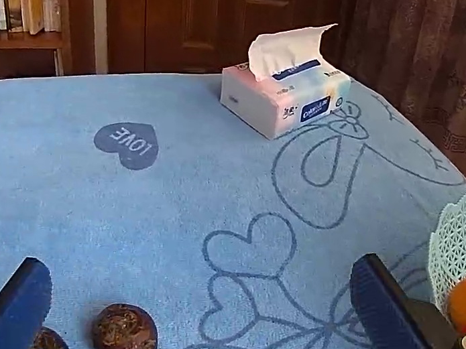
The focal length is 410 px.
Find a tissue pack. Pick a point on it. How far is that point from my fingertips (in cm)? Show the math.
Where the fingertips would meet: pixel (200, 253), depth ≈ 13.1 cm
Tissue pack: pixel (296, 96), depth ≈ 41.7 cm
Forward = object depth - fingertip depth = 41.7 - 13.1 = 28.6 cm
Right of the fingertips ≈ 9.9 cm
Down from the fingertips ≈ -8.7 cm
Total distance = √(forward² + right² + down²) = √(28.6² + 9.9² + (-8.7)²) = 31.5 cm
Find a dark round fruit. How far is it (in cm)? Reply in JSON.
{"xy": [124, 331], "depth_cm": 22.0}
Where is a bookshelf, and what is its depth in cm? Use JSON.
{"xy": [5, 53], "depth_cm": 122.1}
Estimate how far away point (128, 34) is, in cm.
132.7
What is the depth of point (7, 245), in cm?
28.3
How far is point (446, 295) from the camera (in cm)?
26.0
